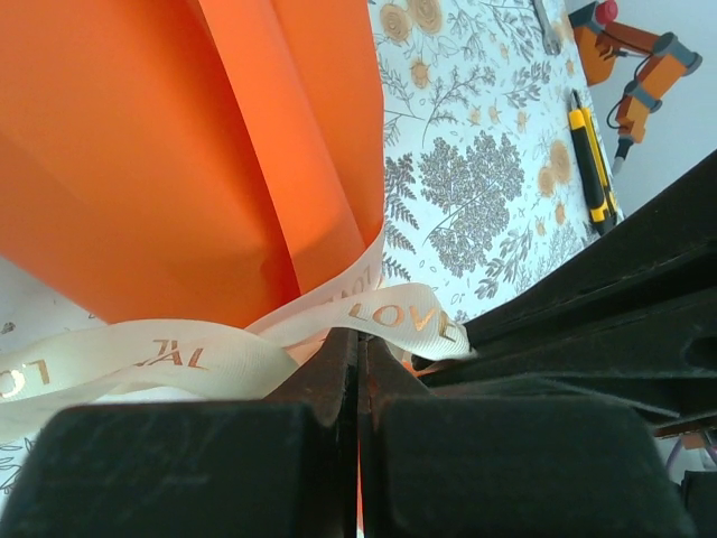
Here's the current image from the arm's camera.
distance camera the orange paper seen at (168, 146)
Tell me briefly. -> Roughly 13 centimetres from the viewpoint.
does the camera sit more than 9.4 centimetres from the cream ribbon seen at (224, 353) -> Yep
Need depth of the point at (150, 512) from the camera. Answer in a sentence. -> The camera is 3 centimetres from the point at (150, 512).
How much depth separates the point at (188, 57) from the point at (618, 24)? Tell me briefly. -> Roughly 39 centimetres farther from the camera.
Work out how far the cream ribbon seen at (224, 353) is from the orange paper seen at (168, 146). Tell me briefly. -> Estimated: 7 centimetres.
